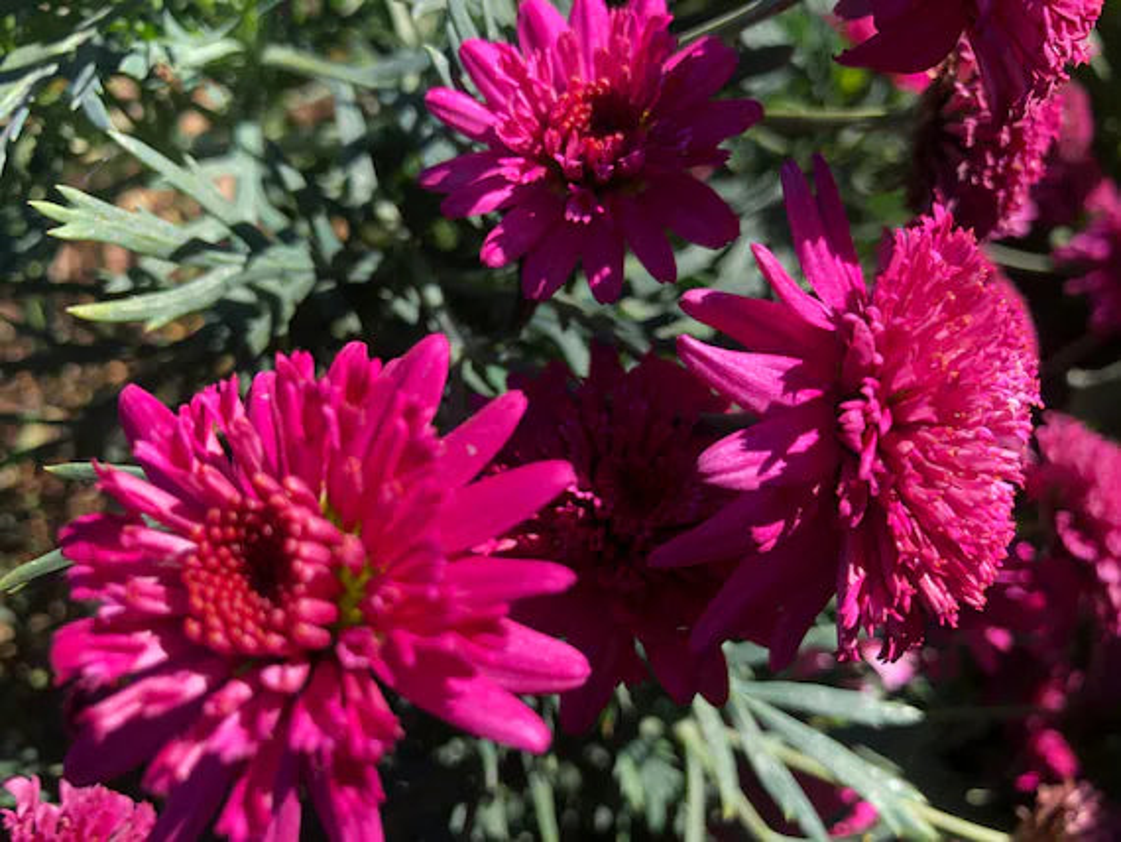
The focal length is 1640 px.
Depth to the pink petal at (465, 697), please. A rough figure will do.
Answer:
Approx. 7 in
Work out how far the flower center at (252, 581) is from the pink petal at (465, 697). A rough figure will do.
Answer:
Approx. 1 in
